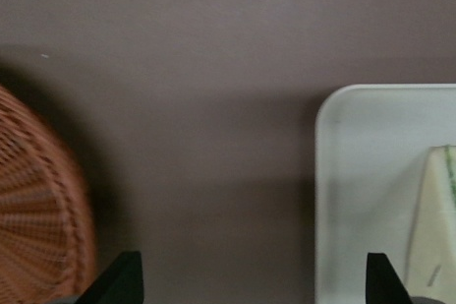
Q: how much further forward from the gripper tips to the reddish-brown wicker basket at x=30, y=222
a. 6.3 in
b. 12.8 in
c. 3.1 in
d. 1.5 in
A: a. 6.3 in
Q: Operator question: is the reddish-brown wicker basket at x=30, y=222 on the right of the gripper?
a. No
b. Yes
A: a. No
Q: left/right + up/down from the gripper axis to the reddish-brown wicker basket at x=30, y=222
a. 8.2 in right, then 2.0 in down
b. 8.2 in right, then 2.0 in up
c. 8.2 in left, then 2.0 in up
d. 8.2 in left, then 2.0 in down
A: d. 8.2 in left, then 2.0 in down
